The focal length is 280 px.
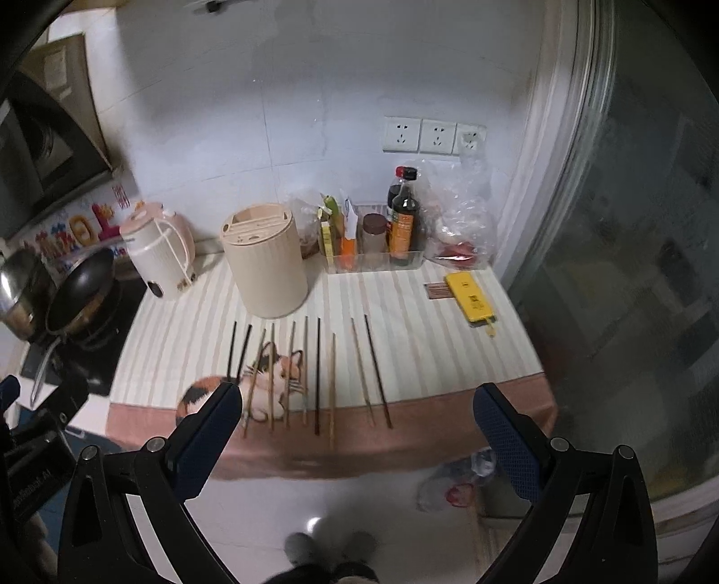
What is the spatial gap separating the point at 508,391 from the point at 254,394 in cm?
49.2

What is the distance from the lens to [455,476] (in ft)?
2.530

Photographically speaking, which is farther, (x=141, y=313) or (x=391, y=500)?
(x=391, y=500)

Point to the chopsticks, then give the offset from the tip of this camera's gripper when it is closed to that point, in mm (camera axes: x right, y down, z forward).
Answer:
[332,382], offset (-52, 103, 362)

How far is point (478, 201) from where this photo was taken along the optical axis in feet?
1.937

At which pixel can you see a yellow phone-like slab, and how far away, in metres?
(470, 299), 0.601 metres

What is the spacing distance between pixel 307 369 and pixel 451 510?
3.214 ft

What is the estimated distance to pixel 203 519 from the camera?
0.804 meters

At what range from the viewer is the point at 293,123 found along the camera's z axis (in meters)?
0.495

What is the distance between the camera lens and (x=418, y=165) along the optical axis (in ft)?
2.000

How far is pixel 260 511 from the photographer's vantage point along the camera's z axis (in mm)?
879

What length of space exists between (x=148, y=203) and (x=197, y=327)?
34.5cm

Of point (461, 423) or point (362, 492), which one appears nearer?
point (461, 423)

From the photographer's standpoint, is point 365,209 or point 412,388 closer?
point 412,388

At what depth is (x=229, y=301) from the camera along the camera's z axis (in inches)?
24.05

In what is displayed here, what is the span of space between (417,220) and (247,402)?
52.2cm

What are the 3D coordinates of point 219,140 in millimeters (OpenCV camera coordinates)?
(-322, -378, 489)

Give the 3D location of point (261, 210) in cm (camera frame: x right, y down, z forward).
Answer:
(-19.8, -19.2, 50.6)

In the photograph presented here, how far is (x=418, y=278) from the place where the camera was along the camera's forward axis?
66.5cm

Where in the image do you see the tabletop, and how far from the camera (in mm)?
(405, 315), 592 mm

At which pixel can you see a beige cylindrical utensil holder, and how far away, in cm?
(265, 261), 46.2 cm
